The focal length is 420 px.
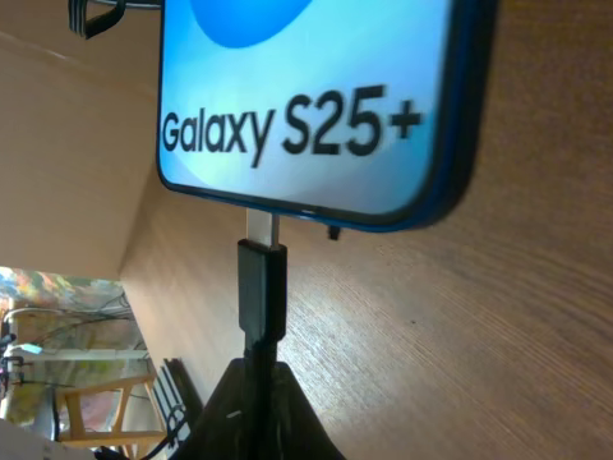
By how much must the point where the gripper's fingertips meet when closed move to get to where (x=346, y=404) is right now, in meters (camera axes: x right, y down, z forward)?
(0.042, 0.110, 0.255)

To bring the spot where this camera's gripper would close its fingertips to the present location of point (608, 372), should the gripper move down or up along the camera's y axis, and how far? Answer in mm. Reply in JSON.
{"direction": "down", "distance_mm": 39}

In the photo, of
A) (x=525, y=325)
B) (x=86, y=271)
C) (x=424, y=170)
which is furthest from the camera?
(x=86, y=271)

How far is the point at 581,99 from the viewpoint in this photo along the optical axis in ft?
0.853

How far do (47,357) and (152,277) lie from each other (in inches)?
72.12

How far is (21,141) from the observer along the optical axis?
66.9 cm

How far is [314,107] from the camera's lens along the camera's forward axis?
0.200 ft

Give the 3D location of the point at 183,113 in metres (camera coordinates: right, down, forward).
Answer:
(-0.027, -0.025, 0.088)

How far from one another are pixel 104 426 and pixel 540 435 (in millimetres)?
2292

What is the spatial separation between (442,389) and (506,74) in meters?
0.219

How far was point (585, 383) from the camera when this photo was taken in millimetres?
235

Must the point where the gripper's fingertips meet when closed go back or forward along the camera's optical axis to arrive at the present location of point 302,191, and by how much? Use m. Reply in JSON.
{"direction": "back", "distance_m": 0.031}

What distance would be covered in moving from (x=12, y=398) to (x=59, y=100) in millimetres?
1866

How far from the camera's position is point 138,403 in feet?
6.941

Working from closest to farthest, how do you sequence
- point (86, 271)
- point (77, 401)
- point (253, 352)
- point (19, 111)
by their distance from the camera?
1. point (253, 352)
2. point (19, 111)
3. point (86, 271)
4. point (77, 401)

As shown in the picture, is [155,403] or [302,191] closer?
[302,191]

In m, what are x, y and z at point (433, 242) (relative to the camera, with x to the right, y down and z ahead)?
(0.092, 0.009, 0.316)

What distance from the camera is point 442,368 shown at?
294 mm

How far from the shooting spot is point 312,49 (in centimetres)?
6.1

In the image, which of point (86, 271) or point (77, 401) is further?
point (77, 401)

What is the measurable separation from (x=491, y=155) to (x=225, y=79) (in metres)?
0.260

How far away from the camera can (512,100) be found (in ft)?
0.954

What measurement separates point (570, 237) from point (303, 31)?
24.4cm

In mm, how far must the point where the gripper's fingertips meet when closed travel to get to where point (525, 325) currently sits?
219

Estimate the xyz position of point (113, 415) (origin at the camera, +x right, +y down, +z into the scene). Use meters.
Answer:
(-0.991, 0.953, 2.027)

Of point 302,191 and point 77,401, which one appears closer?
point 302,191

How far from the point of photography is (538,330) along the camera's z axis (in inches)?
10.05
